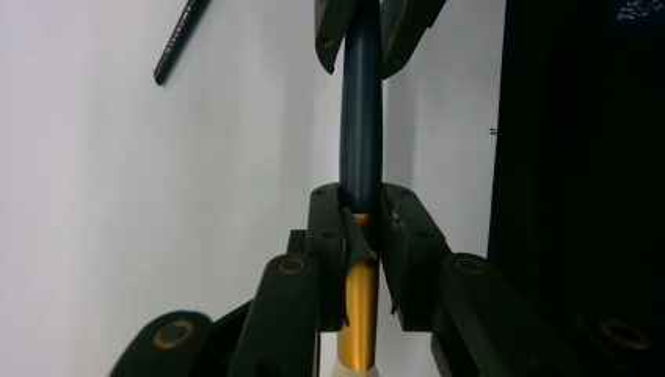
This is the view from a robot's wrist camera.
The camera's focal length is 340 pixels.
From the lens, point (444, 311) is about 0.069 meters away.
distance from point (275, 109) to point (215, 236) is roughly 0.068 meters
From where the picture was taken, point (2, 234) is about 0.174 meters away.
Relative to the camera, point (215, 236) sits at a depth of 0.165 meters.
The distance from the camera to point (275, 109) is 0.161 meters.
Point (519, 101) lies at roughly 0.172 meters from the camera.
